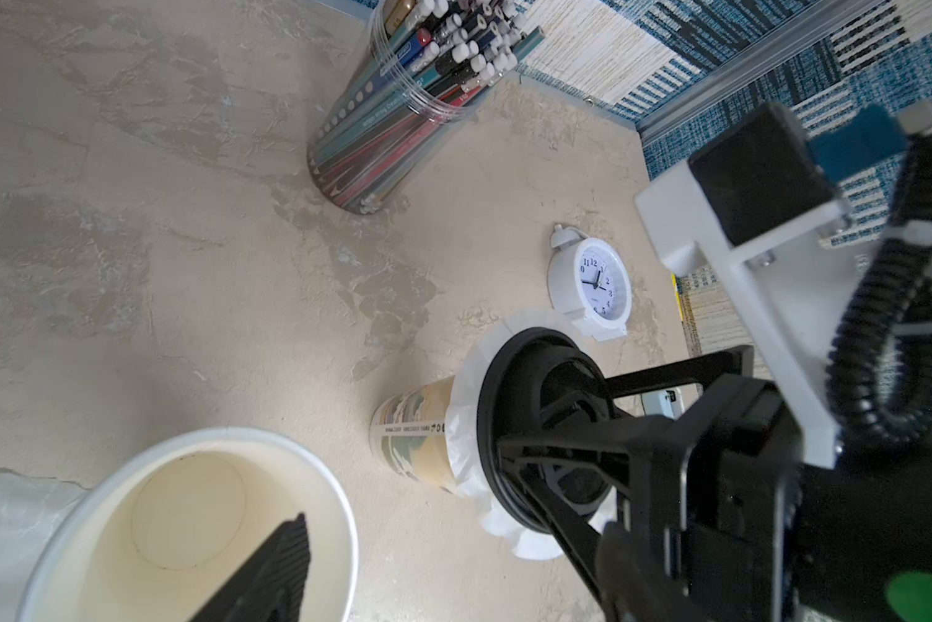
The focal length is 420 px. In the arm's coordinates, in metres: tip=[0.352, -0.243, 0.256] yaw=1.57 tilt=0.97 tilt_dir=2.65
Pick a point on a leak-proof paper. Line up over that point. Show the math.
Leak-proof paper: at (461, 439)
Spot straight below the gripper: (347, 519)
Error right in the image ≈ 0.058 m
Error up in the image ≈ 0.027 m
Image right, in the arm's axes = (cos(yaw), sin(yaw)) = (cos(1.57), sin(1.57)) = (0.001, 1.000)
Image up, in the arm's axes = (-sin(yaw), cos(yaw)) = (-1.000, 0.001)
Move = error right * image right + error up * image up = 0.058 * (0.001, 1.000) + 0.027 * (-1.000, 0.001) = (-0.027, 0.058) m
New position = tip + move = (0.352, -0.243) + (-0.027, 0.058) = (0.325, -0.185) m
Distance to move = sqrt((-0.027)^2 + 0.058^2) = 0.064 m
Lined up before moving (within 0.02 m)? 0.064 >= 0.02, so no
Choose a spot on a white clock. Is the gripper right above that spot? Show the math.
White clock: at (595, 287)
Spot straight below the gripper: (347, 519)
Error right in the image ≈ 0.341 m
Error up in the image ≈ 0.206 m
Image right, in the arm's axes = (cos(yaw), sin(yaw)) = (cos(1.57), sin(1.57)) = (0.001, 1.000)
Image up, in the arm's axes = (-sin(yaw), cos(yaw)) = (-1.000, 0.001)
Move = error right * image right + error up * image up = 0.341 * (0.001, 1.000) + 0.206 * (-1.000, 0.001) = (-0.206, 0.341) m
New position = tip + move = (0.352, -0.243) + (-0.206, 0.341) = (0.146, 0.098) m
Distance to move = sqrt((-0.206)^2 + 0.341^2) = 0.398 m
Lined up (within 0.02 m)? 0.398 >= 0.02, so no
